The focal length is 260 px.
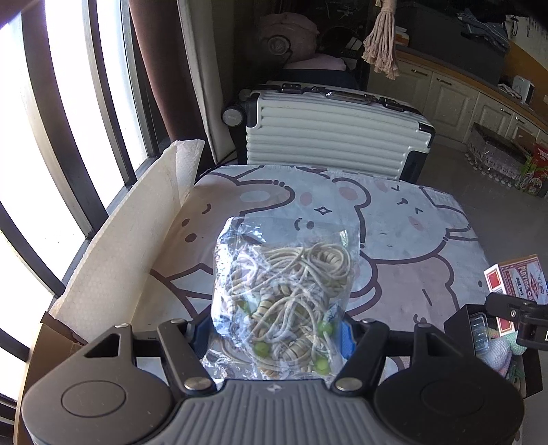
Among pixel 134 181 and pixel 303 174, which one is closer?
pixel 134 181

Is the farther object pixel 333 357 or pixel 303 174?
pixel 303 174

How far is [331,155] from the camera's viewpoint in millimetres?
601

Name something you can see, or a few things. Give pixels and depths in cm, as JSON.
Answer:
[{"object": "white foam sheet", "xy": [113, 253], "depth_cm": 31.4}, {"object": "white suitcase", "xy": [336, 134], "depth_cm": 55.3}]

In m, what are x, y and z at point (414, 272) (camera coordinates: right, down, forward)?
(0.266, 0.041, 0.430)

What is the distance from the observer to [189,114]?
498mm

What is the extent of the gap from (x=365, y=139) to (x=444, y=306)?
0.418 m

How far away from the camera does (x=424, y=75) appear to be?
95.0cm

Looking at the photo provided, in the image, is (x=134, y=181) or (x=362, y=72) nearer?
(x=134, y=181)

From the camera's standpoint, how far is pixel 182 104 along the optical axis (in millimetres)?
472

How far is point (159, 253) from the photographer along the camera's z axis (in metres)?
0.471

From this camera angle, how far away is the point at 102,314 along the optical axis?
29.4cm

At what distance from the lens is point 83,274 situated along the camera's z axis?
0.858ft

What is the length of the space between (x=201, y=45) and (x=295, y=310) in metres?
0.516

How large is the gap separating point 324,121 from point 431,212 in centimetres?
34.3

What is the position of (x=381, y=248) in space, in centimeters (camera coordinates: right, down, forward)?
(20.9, -0.6, 46.7)

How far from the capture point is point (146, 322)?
0.372 metres

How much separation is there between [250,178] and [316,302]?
515 mm
